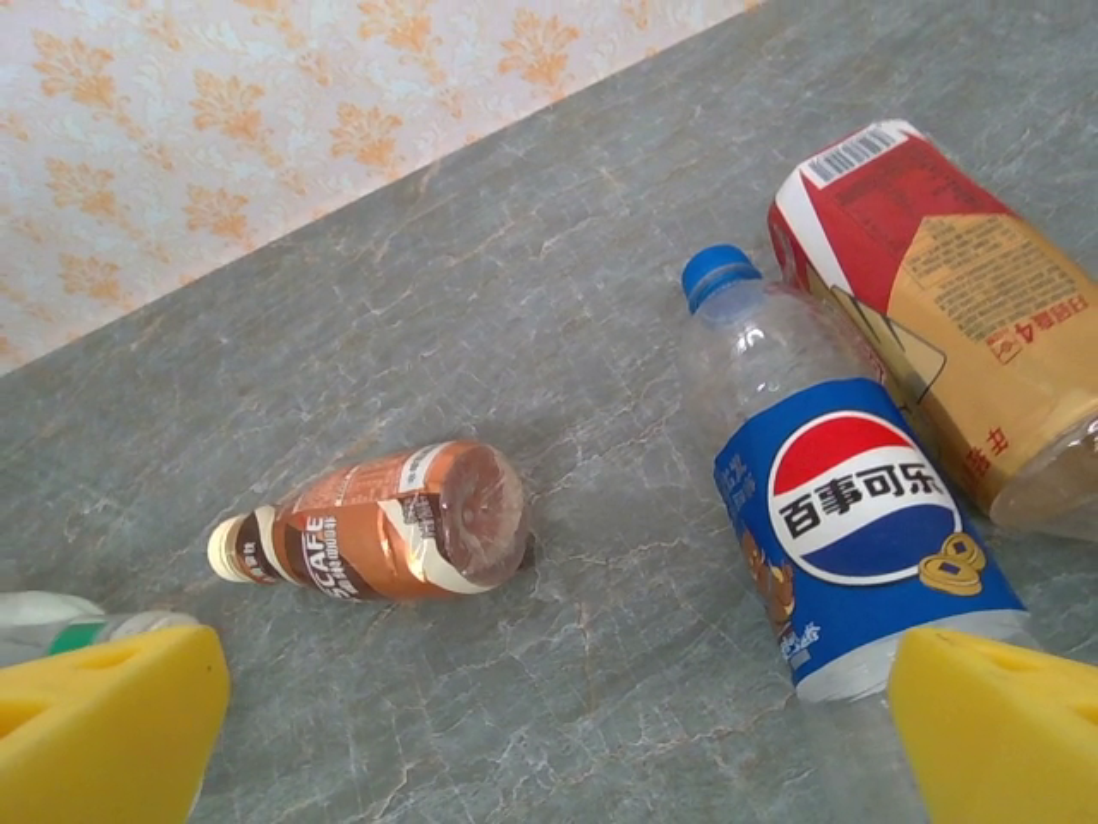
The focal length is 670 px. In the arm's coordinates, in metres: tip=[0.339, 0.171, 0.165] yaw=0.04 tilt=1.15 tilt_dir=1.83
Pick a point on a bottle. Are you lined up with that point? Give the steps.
Bottle: pixel (860, 545)
Going straight down, the gripper lands at: (771, 792)
Offset right in the image ≈ 0.043 m
Offset up in the image ≈ 0.048 m
Image right, in the arm's axes = (cos(yaw), sin(yaw)) = (cos(0.04), sin(0.04)) = (0.999, 0.040)
Image up, in the arm's axes = (-sin(yaw), cos(yaw)) = (-0.040, 0.999)
Move = offset right · image right + offset up · image up = 0.043 · (0.999, 0.040) + 0.048 · (-0.040, 0.999) = (0.041, 0.050) m
New position = tip + move = (0.339, 0.171) + (0.041, 0.050) = (0.380, 0.221) m
Distance to move = √(0.041² + 0.050²) = 0.065 m
Lined up (within 0.02 m)? 0.065 ≥ 0.02, so no
